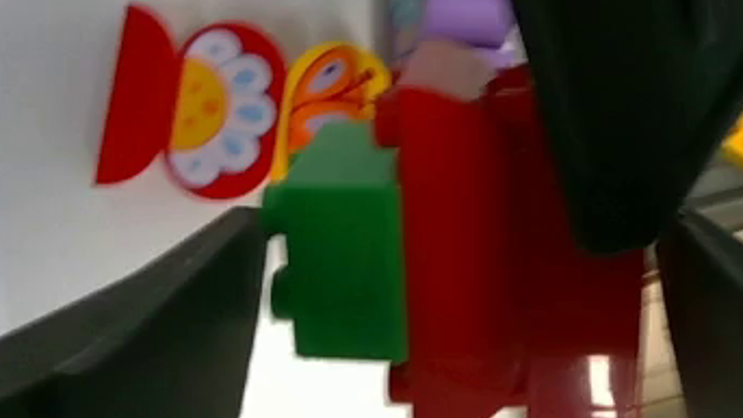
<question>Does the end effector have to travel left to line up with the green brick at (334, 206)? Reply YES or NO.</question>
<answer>YES.</answer>
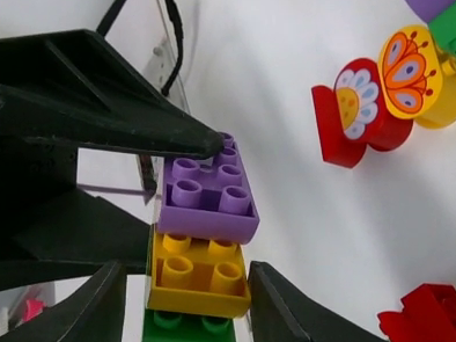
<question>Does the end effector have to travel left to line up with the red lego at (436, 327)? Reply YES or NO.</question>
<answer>NO.</answer>
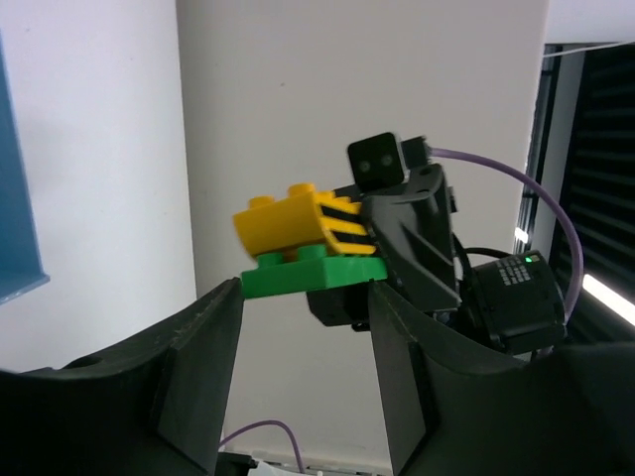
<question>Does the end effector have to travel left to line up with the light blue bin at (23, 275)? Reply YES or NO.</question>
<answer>YES.</answer>
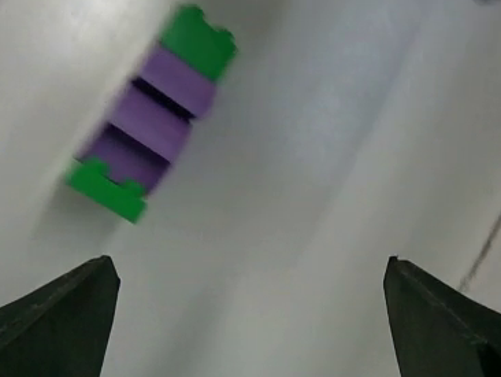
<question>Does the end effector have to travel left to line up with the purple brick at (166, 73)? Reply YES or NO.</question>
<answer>YES.</answer>
